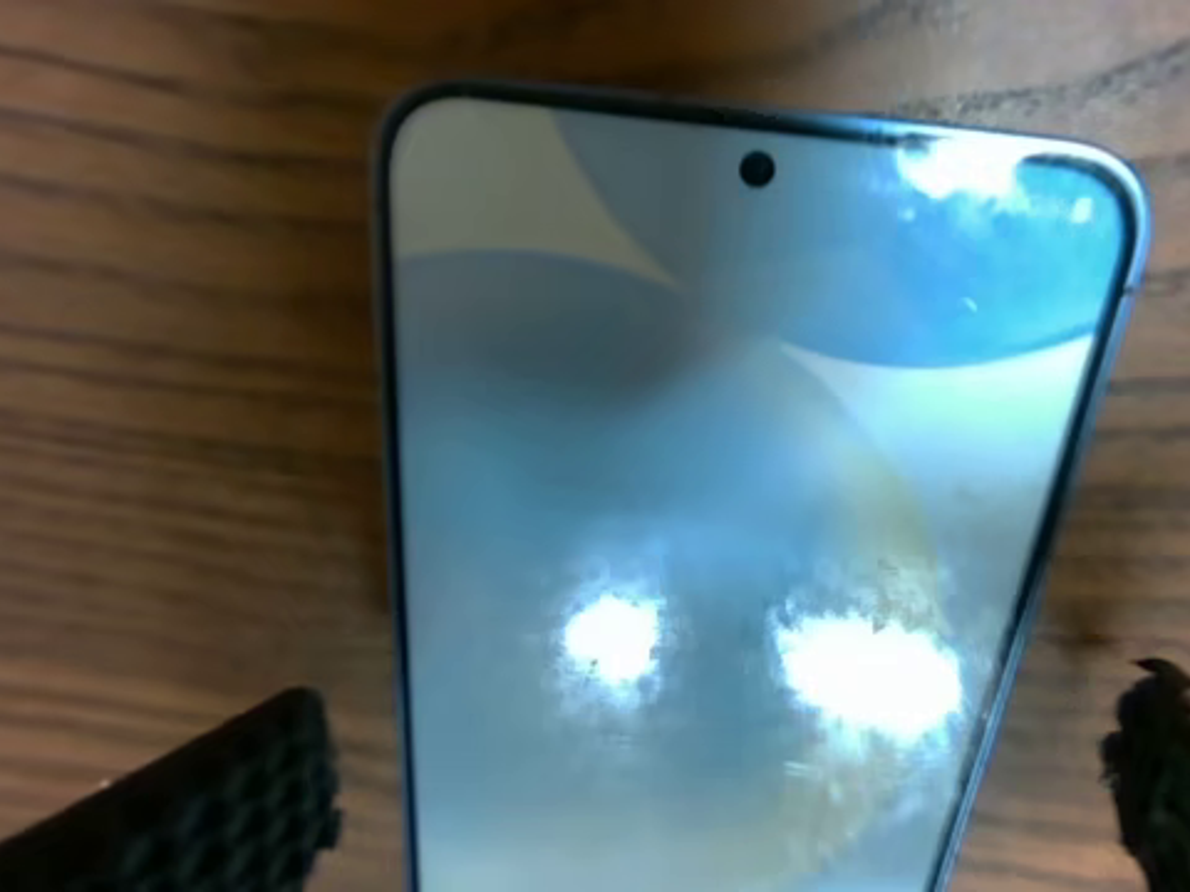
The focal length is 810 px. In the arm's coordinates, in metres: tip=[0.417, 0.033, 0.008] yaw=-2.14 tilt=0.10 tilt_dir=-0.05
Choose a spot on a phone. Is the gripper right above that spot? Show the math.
Phone: at (752, 320)
Where the gripper would land: (698, 674)
Gap right in the image: about 0.005 m
Gap up in the image: about 0.047 m
Image right, in the arm's axes = (cos(yaw), sin(yaw)) = (cos(-2.14), sin(-2.14)) = (-0.539, -0.842)
Image up, in the arm's axes = (-sin(yaw), cos(yaw)) = (0.842, -0.539)
Move = gap right * image right + gap up * image up = 0.005 * (-0.539, -0.842) + 0.047 * (0.842, -0.539) = (0.037, -0.030) m
New position = tip + move = (0.417, 0.033) + (0.037, -0.030) = (0.454, 0.003) m
Distance to move = sqrt(0.037^2 + (-0.030)^2) = 0.048 m
Lined up (within 0.02 m)? 0.048 >= 0.02, so no
